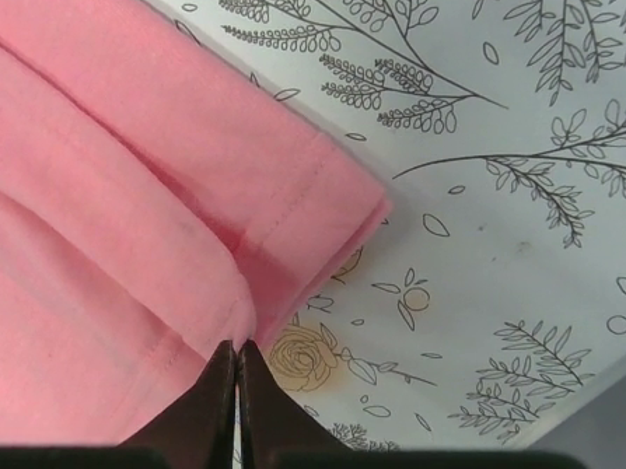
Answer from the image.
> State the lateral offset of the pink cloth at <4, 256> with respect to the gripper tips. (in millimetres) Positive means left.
76
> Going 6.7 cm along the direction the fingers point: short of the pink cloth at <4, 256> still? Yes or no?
no
